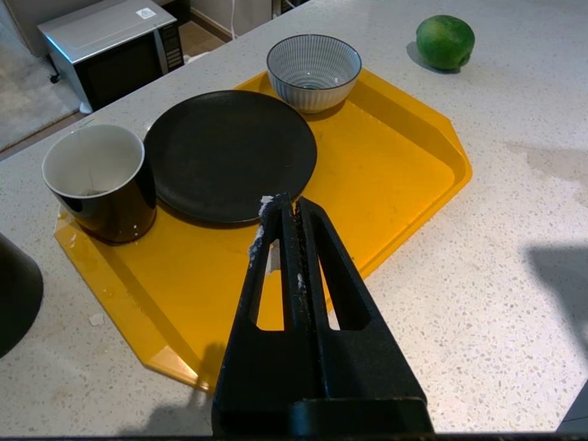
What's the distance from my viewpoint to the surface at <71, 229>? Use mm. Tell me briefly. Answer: In camera coordinates, the surface at <71, 229> has a depth of 373 millimeters.
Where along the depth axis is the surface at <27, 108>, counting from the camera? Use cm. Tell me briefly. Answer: Looking through the camera, the surface at <27, 108> is about 182.5 centimeters away.
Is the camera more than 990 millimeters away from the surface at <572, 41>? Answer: nope
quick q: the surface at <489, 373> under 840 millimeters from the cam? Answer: yep
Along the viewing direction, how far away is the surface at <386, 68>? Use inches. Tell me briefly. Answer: The camera sees the surface at <386, 68> at a depth of 23.6 inches.
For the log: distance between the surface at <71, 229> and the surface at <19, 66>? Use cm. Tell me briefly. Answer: The estimated distance from the surface at <19, 66> to the surface at <71, 229> is 223.4 centimeters.
